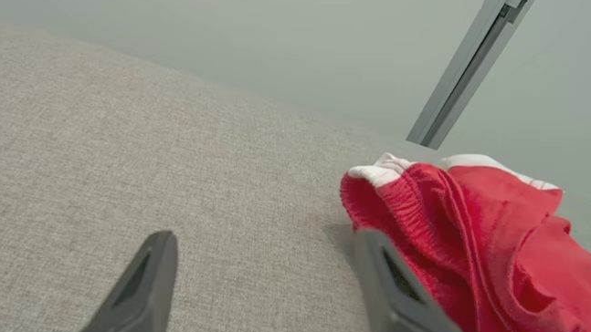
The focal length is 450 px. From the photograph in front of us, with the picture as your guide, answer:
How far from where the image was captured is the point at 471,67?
68.6cm

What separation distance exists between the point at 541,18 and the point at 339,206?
1.751ft

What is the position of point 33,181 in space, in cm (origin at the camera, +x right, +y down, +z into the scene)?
(-13.1, 0.8, 21.6)

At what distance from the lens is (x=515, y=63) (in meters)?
0.68

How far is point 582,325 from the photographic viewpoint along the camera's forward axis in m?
0.17

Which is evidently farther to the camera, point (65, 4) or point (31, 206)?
point (65, 4)

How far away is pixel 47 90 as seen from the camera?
0.29m

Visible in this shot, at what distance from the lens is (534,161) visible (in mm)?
766

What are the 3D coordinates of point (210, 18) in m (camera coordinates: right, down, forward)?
(-0.118, -0.202, 0.619)

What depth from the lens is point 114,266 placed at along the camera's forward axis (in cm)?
19.1

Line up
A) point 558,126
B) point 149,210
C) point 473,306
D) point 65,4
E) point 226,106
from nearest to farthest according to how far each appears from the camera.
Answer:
point 473,306 → point 149,210 → point 226,106 → point 65,4 → point 558,126

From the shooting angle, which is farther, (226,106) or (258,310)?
(226,106)

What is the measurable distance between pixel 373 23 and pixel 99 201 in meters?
0.51

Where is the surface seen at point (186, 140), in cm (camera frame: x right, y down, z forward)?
(-7.2, -1.7, 29.3)

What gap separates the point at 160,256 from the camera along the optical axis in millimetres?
92

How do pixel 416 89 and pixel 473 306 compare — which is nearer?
pixel 473 306

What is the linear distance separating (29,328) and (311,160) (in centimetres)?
21.3

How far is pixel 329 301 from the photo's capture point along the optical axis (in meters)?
0.21

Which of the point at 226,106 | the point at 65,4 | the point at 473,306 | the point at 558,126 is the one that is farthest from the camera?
the point at 558,126

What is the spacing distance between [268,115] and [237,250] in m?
0.17

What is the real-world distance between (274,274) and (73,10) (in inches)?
21.81

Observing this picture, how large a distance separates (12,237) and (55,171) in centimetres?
5.1

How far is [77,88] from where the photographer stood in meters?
0.31
